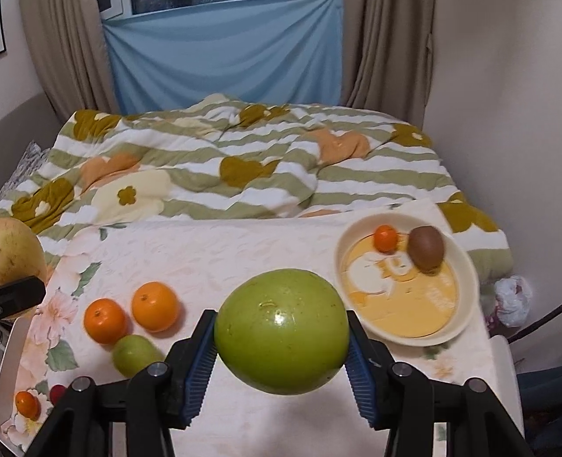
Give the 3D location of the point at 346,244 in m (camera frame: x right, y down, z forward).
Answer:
(0.085, 0.020, 0.343)

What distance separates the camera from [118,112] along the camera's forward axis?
4.161 ft

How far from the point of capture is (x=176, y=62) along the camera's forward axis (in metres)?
1.23

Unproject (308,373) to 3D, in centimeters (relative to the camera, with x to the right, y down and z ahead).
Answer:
(1.0, 5.1, 8.6)

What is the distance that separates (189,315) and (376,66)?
1367 millimetres

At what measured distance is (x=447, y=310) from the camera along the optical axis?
0.28 m

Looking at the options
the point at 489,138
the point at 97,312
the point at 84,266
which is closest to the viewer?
the point at 97,312

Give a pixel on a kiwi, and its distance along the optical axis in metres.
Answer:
(426,247), 0.312 metres

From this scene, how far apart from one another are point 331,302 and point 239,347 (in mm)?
39

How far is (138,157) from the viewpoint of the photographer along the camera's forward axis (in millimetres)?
859

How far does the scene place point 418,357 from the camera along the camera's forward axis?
251 mm

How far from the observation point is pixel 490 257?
0.47 metres

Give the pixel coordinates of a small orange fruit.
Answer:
[27, 403]

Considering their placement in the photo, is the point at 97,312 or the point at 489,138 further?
the point at 489,138

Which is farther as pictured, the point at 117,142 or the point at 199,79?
the point at 199,79

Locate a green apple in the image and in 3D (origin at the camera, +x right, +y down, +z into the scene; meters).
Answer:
(281, 331), at (0.000, 0.035, 0.088)

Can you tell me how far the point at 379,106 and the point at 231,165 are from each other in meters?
1.00

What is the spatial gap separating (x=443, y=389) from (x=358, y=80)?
1450 mm

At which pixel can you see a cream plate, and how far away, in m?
(463, 282), 0.293 m

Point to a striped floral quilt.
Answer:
(242, 169)

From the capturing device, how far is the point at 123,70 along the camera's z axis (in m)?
1.20

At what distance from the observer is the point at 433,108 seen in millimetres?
1083
